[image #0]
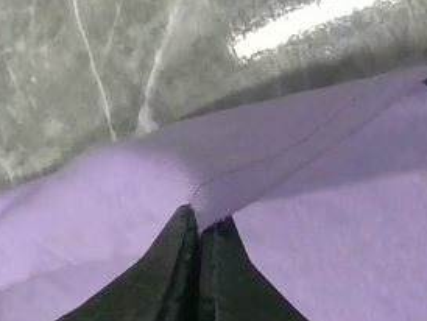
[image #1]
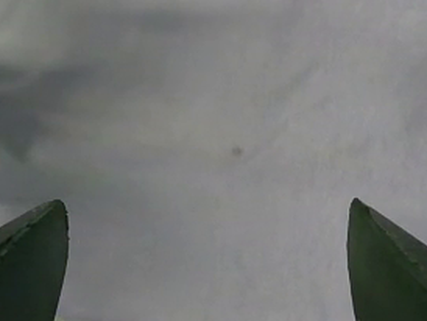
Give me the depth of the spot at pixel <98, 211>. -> Roughly 0.328 m.
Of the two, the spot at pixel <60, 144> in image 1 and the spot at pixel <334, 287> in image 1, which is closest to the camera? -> The spot at pixel <334, 287> in image 1.
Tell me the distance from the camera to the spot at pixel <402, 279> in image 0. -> Roughly 0.221 m.
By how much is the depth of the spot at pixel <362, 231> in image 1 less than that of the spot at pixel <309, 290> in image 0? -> 0.116 m.
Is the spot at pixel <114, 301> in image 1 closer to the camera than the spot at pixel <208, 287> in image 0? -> No.
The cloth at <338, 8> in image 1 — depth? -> Roughly 0.243 m.
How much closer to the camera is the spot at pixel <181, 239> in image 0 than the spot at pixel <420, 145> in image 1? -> 0.114 m.
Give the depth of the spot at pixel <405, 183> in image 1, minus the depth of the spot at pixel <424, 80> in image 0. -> 0.050 m.
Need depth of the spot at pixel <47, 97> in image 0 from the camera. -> Roughly 0.339 m.
